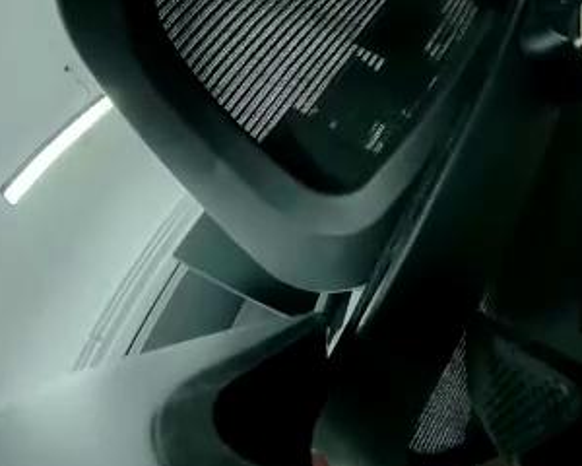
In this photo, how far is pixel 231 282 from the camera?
600mm

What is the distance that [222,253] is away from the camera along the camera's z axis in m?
0.625

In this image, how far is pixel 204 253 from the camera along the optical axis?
2.011 feet

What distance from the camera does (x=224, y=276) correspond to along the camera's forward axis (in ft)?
1.975

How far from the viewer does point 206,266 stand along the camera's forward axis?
60.0 centimetres
